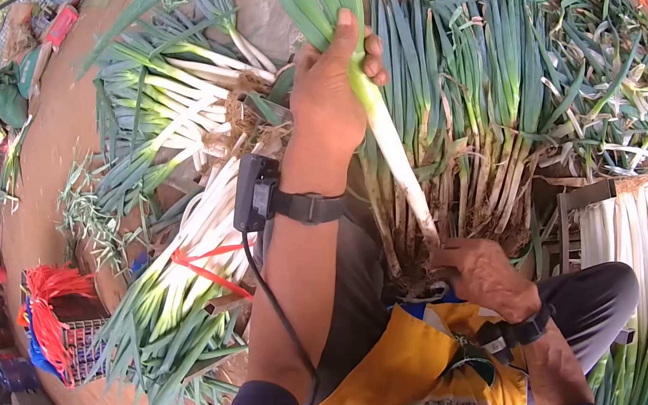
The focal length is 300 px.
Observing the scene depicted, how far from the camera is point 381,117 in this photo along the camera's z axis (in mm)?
273

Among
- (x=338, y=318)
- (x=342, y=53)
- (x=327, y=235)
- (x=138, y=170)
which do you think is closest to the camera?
(x=342, y=53)

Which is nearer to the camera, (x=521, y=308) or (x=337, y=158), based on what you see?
(x=337, y=158)

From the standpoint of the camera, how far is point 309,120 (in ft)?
0.709

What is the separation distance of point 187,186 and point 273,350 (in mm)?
802

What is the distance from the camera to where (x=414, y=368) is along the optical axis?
34.7 cm

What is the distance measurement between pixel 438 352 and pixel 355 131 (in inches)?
13.30

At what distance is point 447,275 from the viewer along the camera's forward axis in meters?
0.380

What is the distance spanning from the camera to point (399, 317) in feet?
1.178

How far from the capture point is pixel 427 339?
0.372m

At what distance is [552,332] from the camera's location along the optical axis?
256 mm

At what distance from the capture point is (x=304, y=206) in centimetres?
24.2

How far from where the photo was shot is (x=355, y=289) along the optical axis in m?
0.329

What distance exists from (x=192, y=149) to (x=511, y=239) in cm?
95.2

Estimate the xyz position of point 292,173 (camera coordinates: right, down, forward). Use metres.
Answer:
(-0.025, -0.023, 0.235)

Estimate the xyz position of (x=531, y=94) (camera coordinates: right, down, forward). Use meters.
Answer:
(0.567, -0.280, 0.615)

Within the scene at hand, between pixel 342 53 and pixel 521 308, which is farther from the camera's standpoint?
pixel 521 308

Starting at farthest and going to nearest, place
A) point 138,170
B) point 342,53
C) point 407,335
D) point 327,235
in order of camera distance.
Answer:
point 138,170 > point 407,335 > point 327,235 > point 342,53

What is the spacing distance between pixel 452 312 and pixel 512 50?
714mm

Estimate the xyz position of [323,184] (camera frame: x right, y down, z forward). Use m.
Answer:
(0.000, -0.015, 0.243)

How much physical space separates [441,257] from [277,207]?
0.255 meters

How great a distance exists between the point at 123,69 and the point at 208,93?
0.481 m

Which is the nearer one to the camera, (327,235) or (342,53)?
(342,53)
